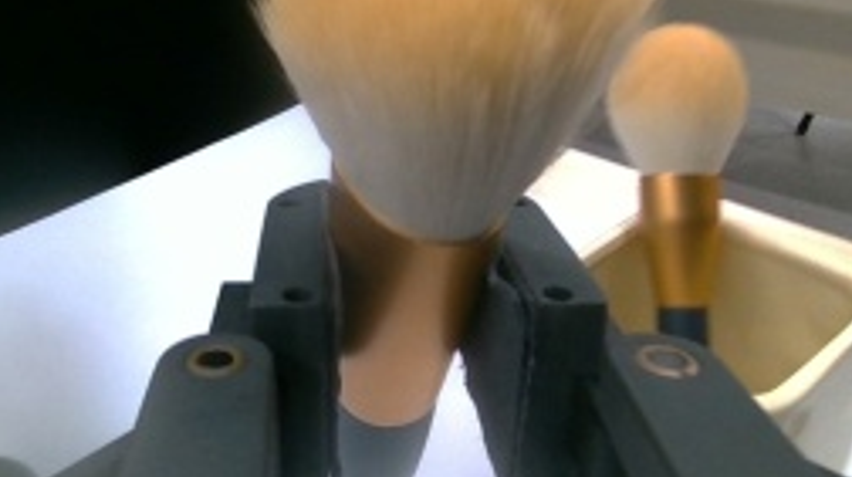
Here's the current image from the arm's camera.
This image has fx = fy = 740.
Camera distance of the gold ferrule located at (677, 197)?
The camera is 24.4 cm from the gold ferrule located at (677, 197).
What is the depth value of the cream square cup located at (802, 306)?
I'd say 24.1 cm.
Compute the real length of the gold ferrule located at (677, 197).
Around 4.3 cm, longest side.
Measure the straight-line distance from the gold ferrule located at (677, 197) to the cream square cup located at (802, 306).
roughly 5.4 cm
